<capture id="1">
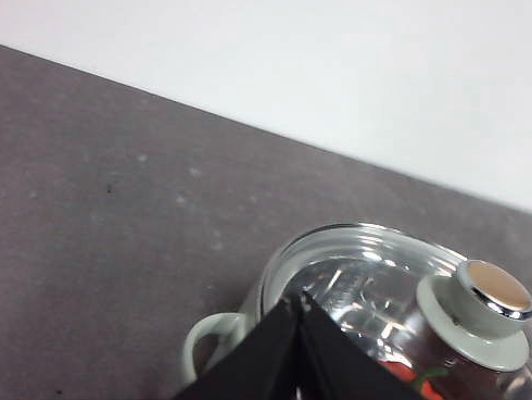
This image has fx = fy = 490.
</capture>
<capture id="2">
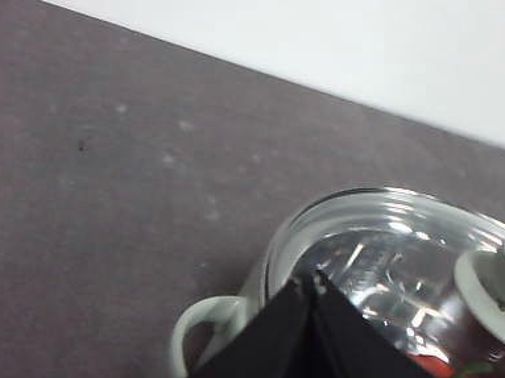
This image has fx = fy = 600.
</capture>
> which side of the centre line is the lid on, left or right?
right
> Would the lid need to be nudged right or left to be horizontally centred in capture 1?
left
